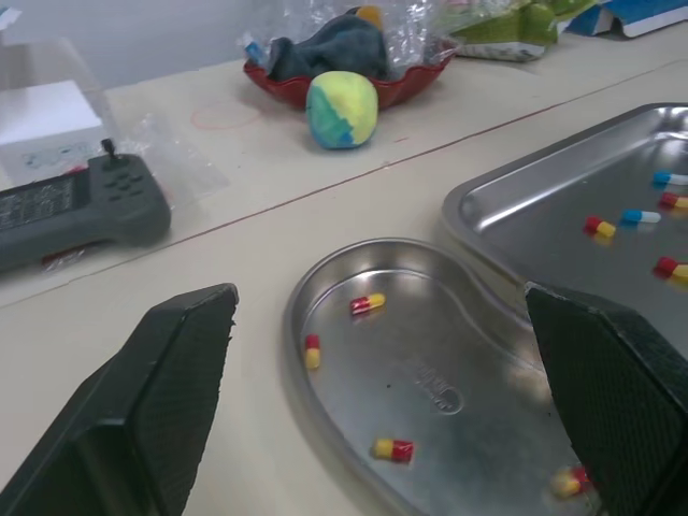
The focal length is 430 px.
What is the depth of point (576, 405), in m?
0.08
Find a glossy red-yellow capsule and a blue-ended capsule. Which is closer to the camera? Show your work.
Glossy red-yellow capsule: pixel (395, 450), depth ≈ 17.7 cm
Blue-ended capsule: pixel (631, 215), depth ≈ 29.1 cm
Compare the depths: 17.7 < 29.1
Closer: glossy red-yellow capsule
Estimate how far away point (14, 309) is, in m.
0.26
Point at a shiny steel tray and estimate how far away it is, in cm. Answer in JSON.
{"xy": [438, 370], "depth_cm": 21.2}
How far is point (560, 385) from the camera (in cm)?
8.6
